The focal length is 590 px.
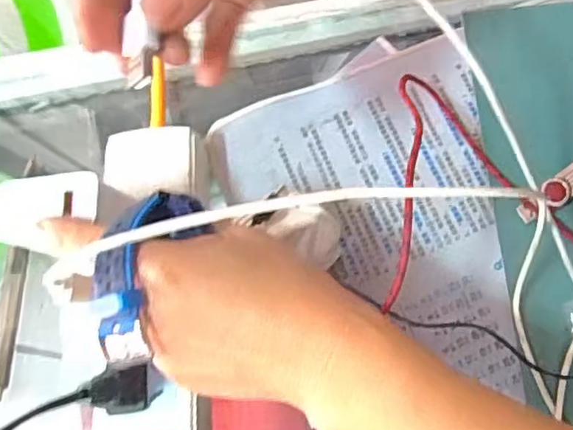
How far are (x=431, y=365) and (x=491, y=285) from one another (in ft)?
0.42

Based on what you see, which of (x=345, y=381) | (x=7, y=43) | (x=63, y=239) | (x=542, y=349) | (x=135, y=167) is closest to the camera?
(x=345, y=381)

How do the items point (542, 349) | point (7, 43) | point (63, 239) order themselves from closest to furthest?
point (63, 239), point (542, 349), point (7, 43)

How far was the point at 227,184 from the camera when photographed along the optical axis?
1.229 feet

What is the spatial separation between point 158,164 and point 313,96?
10.3 cm

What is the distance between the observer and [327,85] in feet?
1.25

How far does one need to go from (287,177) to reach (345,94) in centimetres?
6.7

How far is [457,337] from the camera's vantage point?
12.98 inches

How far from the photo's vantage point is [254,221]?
31.8cm

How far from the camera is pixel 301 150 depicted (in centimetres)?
37.4

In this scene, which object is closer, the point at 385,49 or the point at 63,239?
the point at 63,239

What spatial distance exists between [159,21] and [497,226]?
225 mm

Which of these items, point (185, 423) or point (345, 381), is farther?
point (185, 423)

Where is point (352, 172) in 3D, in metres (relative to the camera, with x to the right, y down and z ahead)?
(0.042, -0.027, 0.366)

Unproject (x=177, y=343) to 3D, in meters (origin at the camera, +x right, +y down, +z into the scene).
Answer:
(-0.041, 0.051, 0.255)

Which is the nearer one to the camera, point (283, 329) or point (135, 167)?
point (283, 329)

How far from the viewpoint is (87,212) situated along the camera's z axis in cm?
29.7

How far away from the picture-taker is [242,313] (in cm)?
24.8

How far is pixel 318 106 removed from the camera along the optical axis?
1.244ft

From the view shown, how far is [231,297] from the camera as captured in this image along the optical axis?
0.25 m

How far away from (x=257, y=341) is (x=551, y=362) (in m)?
0.18

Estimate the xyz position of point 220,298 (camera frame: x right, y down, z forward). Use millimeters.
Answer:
(-24, 33, 248)

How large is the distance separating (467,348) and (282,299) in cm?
13.7
